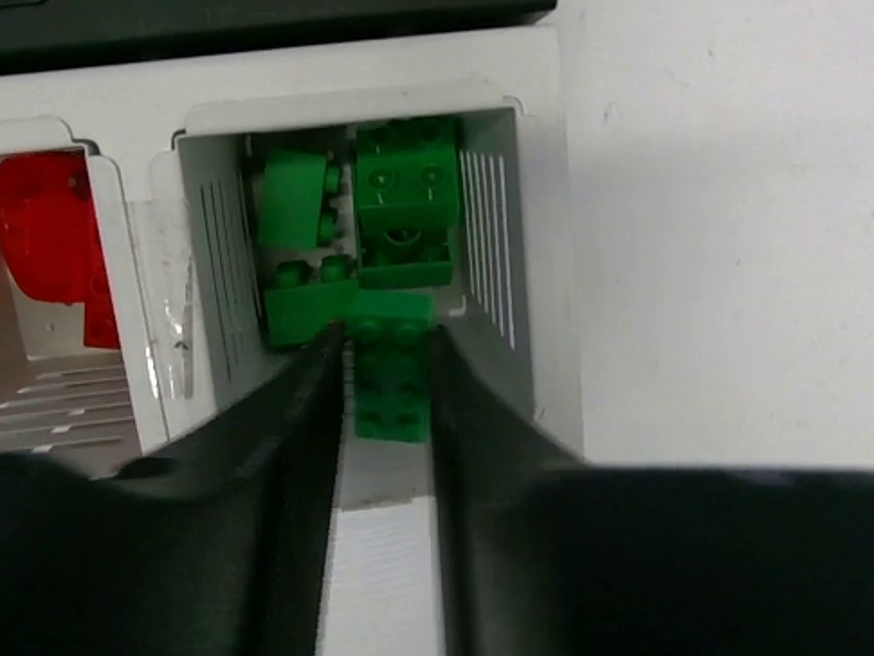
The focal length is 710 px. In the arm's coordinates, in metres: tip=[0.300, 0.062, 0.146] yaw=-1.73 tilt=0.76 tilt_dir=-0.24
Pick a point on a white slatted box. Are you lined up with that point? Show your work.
White slatted box: at (22, 112)
Going straight down, the gripper lands at: (385, 330)
Error right in the picture ≈ -0.076 m
Error up in the picture ≈ 0.045 m
Picture right, in the arm's axes = (cos(yaw), sin(yaw)) = (cos(-1.73), sin(-1.73)) = (-0.159, -0.987)
Picture up, in the arm's axes = (-sin(yaw), cos(yaw)) = (0.987, -0.159)
Move = error right × picture right + error up × picture up = -0.076 × (-0.159, -0.987) + 0.045 × (0.987, -0.159) = (0.056, 0.068) m
Goal = tip + move = (0.300, 0.062) + (0.056, 0.068) = (0.356, 0.130) m
Length of the move = √(0.056² + 0.068²) = 0.088 m
Lined up (within 0.02 m)? 0.088 ≥ 0.02, so no
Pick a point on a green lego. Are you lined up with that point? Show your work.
Green lego: at (393, 399)
Going straight down, the gripper lands at: (385, 330)
Error right in the picture ≈ 0.002 m
Error up in the picture ≈ -0.016 m
Picture right, in the arm's axes = (cos(yaw), sin(yaw)) = (cos(-1.73), sin(-1.73)) = (-0.159, -0.987)
Picture up, in the arm's axes = (-sin(yaw), cos(yaw)) = (0.987, -0.159)
Move = error right × picture right + error up × picture up = 0.002 × (-0.159, -0.987) + (-0.016) × (0.987, -0.159) = (-0.016, 0.001) m
Goal = tip + move = (0.300, 0.062) + (-0.016, 0.001) = (0.284, 0.063) m
Length of the move = √((-0.016)² + 0.001²) = 0.016 m
Lined up (within 0.02 m)? 0.016 < 0.02, so yes
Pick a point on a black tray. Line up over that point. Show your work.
Black tray: at (292, 4)
Going straight down, the gripper lands at: (385, 330)
Error right in the picture ≈ -0.020 m
Error up in the picture ≈ 0.069 m
Picture right, in the arm's axes = (cos(yaw), sin(yaw)) = (cos(-1.73), sin(-1.73)) = (-0.159, -0.987)
Picture up, in the arm's axes = (-sin(yaw), cos(yaw)) = (0.987, -0.159)
Move = error right × picture right + error up × picture up = -0.020 × (-0.159, -0.987) + 0.069 × (0.987, -0.159) = (0.071, 0.009) m
Goal = tip + move = (0.300, 0.062) + (0.071, 0.009) = (0.371, 0.071) m
Length of the move = √(0.071² + 0.009²) = 0.072 m
Lined up already (within 0.02 m)? 0.072 ≥ 0.02, so no
